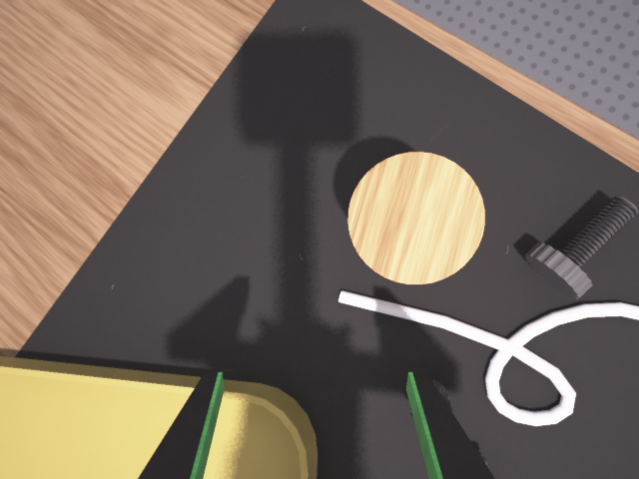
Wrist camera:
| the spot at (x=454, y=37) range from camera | 22.8 centimeters. |
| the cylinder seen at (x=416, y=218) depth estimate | 14.3 centimeters. |
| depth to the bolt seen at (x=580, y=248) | 19.0 centimeters. |
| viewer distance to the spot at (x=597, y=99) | 104.0 centimeters. |
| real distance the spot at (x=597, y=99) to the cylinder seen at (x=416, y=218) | 115.3 centimeters. |
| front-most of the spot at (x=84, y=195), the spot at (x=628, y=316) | The spot at (x=628, y=316). |
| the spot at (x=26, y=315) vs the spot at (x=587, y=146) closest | The spot at (x=587, y=146). |
